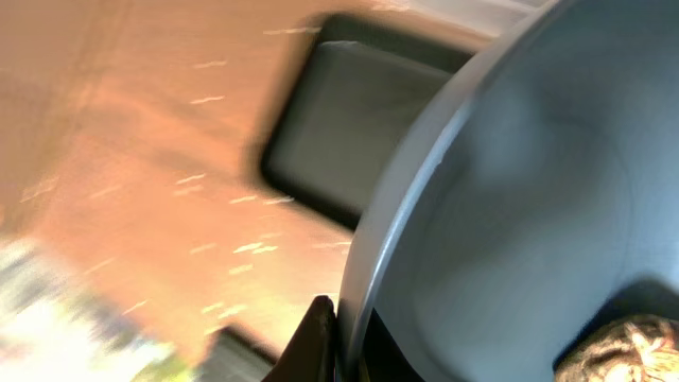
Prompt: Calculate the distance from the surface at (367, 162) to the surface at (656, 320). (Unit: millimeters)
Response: 249 mm

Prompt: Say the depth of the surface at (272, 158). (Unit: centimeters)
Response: 38.3 cm

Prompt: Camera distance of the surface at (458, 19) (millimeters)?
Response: 329 mm

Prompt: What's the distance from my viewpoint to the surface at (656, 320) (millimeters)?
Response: 136 mm

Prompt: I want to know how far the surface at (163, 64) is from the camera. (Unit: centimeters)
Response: 44.4 cm

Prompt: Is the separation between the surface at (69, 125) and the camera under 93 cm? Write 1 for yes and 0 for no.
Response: 1

